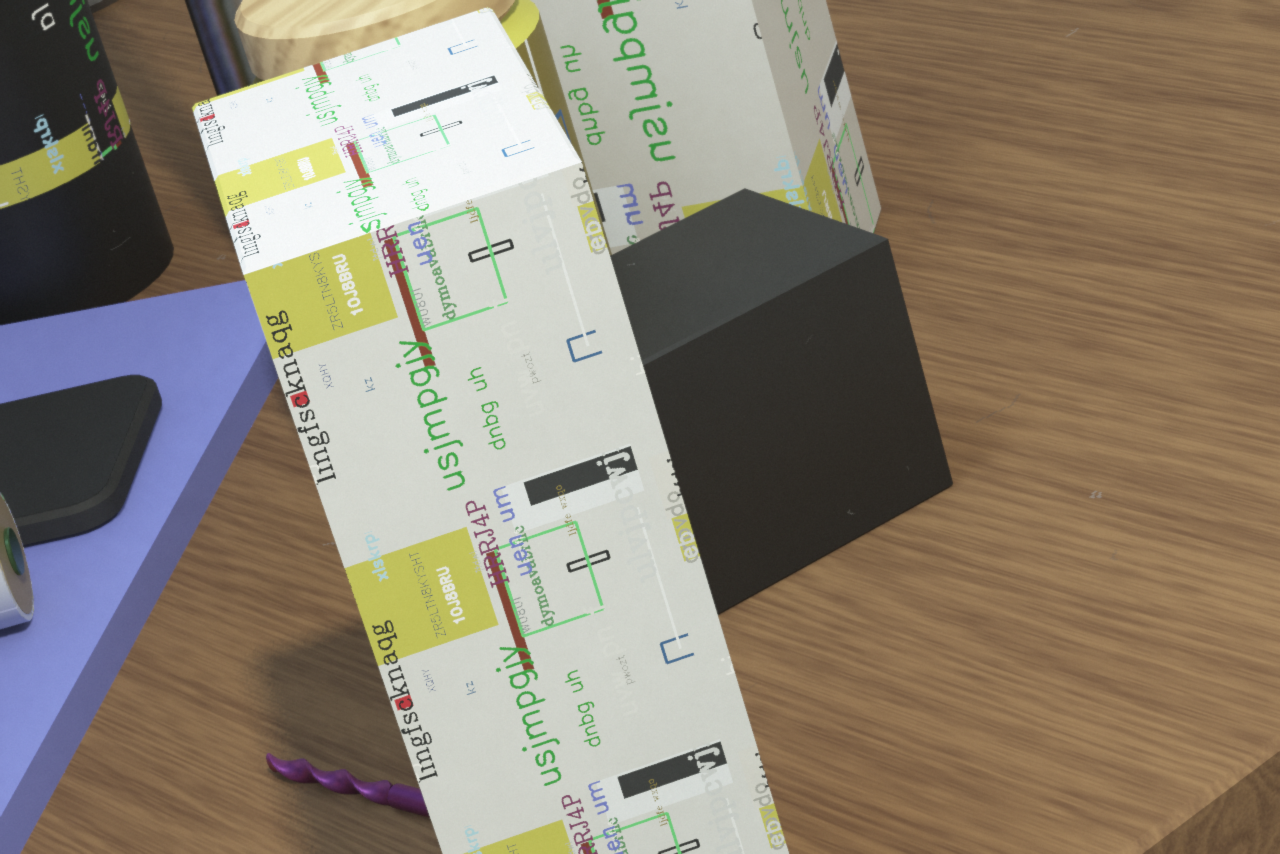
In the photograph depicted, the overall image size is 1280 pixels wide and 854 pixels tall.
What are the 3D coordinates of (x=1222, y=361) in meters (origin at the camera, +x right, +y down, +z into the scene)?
(0.132, -0.015, 0.889)

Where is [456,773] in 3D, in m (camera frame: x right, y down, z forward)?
(-0.031, 0.058, 0.657)

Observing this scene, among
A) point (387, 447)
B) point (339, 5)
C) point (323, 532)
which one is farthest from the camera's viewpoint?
point (323, 532)

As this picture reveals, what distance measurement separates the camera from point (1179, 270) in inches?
36.94

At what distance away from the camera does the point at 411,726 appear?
652 mm

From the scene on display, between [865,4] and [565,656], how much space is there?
541 millimetres

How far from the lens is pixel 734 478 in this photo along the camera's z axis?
2.749 feet

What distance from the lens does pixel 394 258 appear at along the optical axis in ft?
2.04

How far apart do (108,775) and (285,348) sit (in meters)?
0.26

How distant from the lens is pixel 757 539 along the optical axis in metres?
0.84

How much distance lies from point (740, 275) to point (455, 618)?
0.22 m

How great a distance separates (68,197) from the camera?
1.09 m

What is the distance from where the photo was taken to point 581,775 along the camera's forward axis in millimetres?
662

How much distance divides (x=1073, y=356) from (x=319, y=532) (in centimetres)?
18.4

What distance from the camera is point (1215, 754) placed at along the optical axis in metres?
0.74

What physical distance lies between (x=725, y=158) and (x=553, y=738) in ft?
1.01

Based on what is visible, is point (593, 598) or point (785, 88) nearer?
point (593, 598)

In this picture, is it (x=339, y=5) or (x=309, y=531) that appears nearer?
(x=339, y=5)

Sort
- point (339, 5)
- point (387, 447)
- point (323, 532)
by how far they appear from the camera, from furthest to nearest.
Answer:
point (323, 532)
point (339, 5)
point (387, 447)

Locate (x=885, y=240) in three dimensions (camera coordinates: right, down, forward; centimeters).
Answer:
(5.3, -4.0, 84.3)

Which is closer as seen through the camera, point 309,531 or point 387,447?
point 387,447

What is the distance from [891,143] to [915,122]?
0.01m

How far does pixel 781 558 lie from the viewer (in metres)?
0.85
